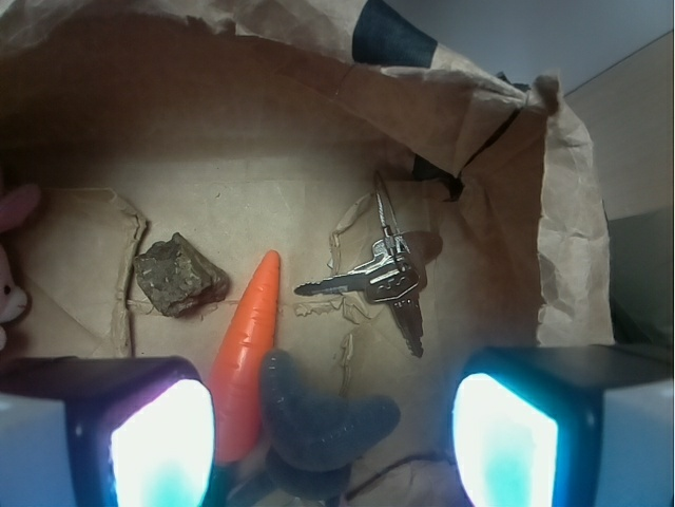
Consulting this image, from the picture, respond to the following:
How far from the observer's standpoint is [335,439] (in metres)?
0.132

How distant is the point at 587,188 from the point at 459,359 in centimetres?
13.1

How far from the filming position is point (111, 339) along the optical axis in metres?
0.155

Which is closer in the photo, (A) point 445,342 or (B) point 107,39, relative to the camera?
(B) point 107,39

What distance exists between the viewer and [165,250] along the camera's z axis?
15.2 centimetres

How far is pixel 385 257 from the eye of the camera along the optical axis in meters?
0.186

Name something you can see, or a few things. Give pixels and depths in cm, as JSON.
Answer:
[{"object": "silver keys", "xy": [382, 277], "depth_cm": 18.6}, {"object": "grey plush toy", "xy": [326, 416], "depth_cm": 13.5}, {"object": "brown rock", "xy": [177, 275], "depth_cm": 14.6}, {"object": "orange carrot", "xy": [249, 348], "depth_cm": 15.5}]

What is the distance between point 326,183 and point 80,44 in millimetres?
120

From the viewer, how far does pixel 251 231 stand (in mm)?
178

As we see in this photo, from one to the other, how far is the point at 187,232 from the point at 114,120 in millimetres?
59

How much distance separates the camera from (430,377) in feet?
0.623

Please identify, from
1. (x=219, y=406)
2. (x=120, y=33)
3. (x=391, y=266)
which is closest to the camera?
(x=120, y=33)

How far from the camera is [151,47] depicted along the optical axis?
0.122m

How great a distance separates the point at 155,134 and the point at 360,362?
15.3 centimetres

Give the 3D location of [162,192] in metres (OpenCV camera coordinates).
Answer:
(-0.077, -0.032, 0.168)

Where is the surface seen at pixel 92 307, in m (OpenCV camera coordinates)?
(-0.105, 0.023, 0.154)

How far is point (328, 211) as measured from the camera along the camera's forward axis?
0.613 ft

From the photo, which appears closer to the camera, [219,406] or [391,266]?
[219,406]
